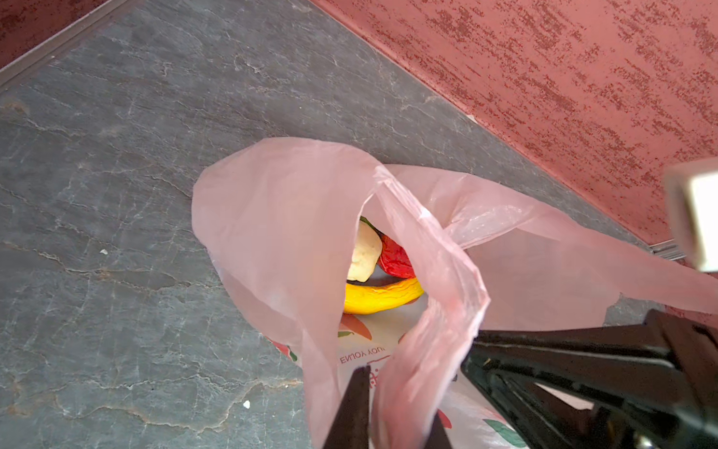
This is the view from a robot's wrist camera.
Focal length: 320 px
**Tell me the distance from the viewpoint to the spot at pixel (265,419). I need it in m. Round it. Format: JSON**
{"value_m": 0.34}

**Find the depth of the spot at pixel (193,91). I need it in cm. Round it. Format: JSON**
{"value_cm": 42}

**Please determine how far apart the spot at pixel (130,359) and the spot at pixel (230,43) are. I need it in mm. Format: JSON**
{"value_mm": 386}

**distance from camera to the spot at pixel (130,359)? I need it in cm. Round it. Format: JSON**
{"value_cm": 31}

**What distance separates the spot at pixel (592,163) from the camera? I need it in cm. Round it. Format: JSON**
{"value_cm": 66}

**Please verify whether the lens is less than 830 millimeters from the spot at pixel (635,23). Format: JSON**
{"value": true}

